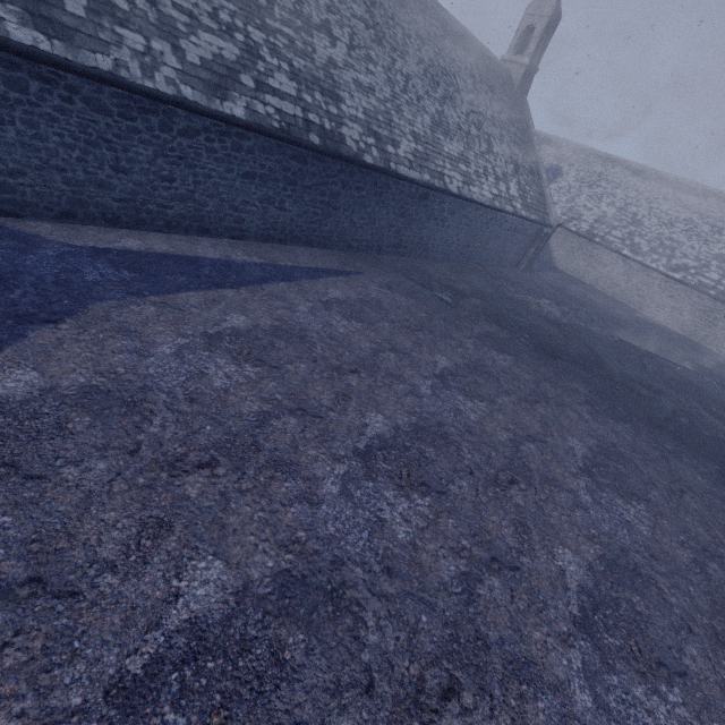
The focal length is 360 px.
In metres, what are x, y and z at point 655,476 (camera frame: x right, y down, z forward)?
(6.32, 2.46, 7.82)

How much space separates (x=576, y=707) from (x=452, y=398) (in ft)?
15.5

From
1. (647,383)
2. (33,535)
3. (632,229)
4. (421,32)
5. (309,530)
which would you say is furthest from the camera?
(632,229)

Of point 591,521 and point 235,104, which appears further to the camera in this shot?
point 235,104

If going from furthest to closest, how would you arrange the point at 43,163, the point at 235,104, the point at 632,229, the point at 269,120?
1. the point at 632,229
2. the point at 269,120
3. the point at 235,104
4. the point at 43,163

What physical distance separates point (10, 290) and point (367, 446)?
5850mm

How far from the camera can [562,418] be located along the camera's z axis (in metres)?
8.46

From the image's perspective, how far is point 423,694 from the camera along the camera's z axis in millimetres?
3221

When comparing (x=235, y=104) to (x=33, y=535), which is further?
(x=235, y=104)

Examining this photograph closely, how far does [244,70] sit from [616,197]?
31.8 meters

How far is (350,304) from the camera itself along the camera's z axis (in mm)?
9414

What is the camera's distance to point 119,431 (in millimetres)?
4227

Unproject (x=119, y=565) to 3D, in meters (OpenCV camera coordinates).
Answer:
(-2.14, 1.79, 3.19)

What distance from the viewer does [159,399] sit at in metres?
4.80

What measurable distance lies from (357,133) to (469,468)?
33.5 feet

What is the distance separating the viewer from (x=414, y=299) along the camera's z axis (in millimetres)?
11398

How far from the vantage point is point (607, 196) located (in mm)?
29469

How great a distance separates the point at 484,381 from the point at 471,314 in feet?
14.1

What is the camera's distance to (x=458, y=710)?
322 cm

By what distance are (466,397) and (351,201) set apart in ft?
25.2

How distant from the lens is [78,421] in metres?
4.14

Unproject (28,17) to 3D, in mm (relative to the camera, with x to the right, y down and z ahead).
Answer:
(-5400, -5583, 5867)

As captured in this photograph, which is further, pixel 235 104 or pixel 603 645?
pixel 235 104
